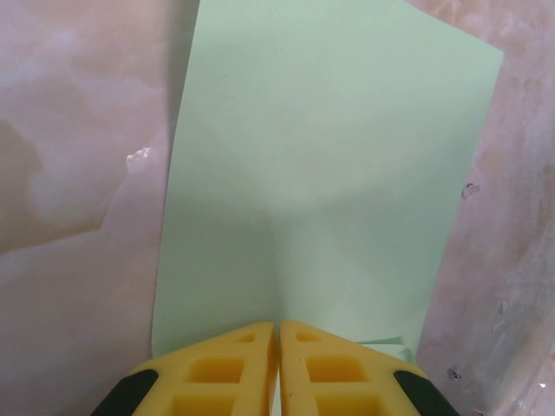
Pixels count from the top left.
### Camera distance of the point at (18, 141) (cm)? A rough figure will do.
6

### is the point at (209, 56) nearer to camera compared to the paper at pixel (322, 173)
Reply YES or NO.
YES

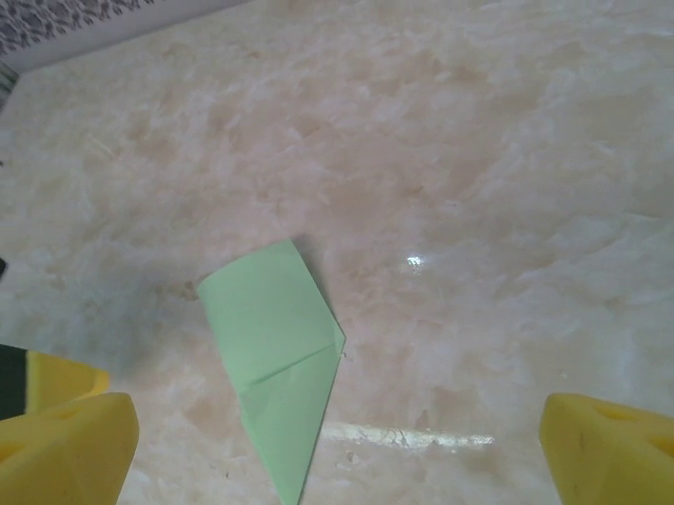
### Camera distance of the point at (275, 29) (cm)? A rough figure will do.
52

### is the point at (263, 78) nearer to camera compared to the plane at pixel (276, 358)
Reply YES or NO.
NO

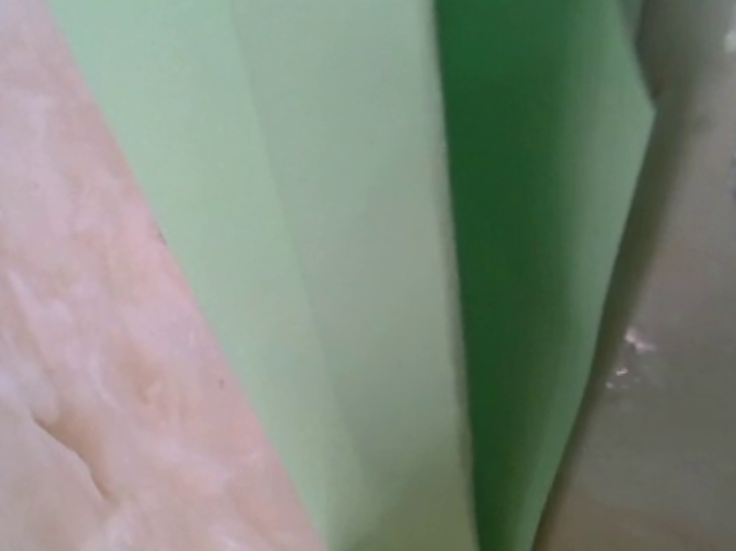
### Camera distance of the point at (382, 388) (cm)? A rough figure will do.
8

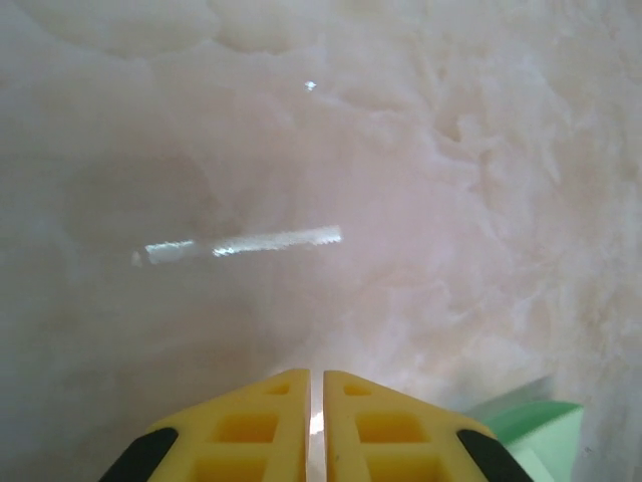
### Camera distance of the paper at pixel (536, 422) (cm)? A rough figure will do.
15

